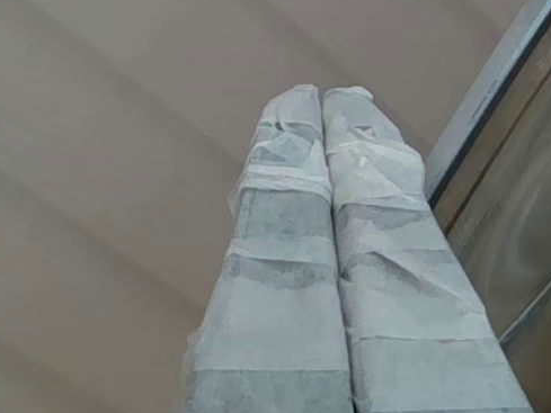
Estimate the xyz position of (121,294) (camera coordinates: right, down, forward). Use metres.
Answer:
(-0.085, 0.048, 0.403)

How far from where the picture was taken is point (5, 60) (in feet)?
1.162

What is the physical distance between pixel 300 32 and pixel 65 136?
0.137m

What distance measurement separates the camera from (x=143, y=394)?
0.423 m

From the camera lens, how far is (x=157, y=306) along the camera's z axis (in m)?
0.411

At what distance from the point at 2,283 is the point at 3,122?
8.5cm

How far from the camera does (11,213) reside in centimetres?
37.4

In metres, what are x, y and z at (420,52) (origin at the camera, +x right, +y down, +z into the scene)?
(0.084, -0.089, 0.420)

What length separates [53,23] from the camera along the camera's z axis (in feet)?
1.168

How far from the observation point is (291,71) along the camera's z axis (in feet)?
1.313

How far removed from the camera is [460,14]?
421 millimetres

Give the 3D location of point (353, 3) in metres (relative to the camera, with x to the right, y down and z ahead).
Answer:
(0.043, -0.112, 0.400)

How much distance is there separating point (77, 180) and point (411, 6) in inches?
8.21

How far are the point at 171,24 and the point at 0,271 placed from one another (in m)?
0.157

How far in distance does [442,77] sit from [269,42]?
0.109m

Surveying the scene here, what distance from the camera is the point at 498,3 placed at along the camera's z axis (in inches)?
16.77

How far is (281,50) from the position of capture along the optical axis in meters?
0.395
